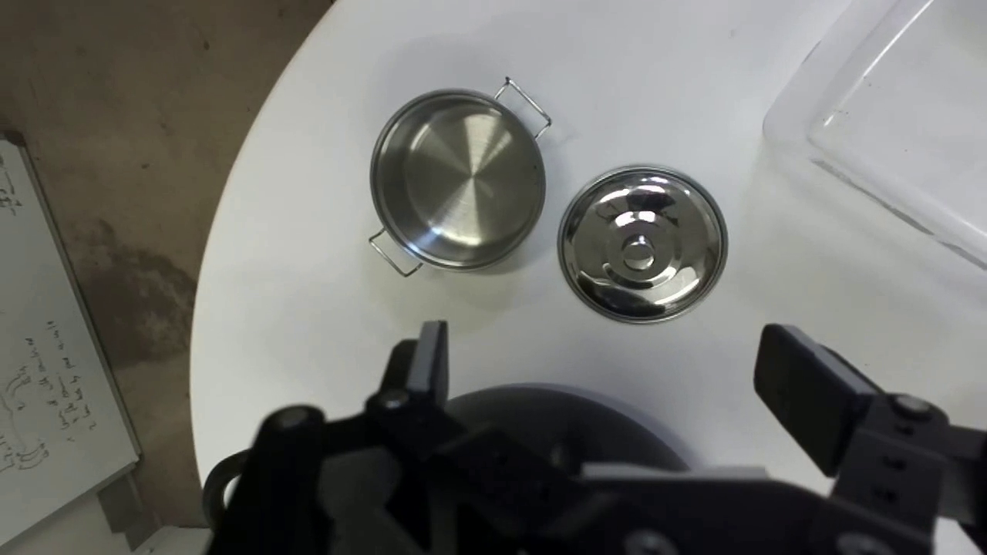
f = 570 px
The estimated width of the lid is 0.095 metres.
Weighing the white counter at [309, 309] against the small pot for camera distance, the nearer is the small pot.
The distance from the camera to the lid is 0.325 metres.
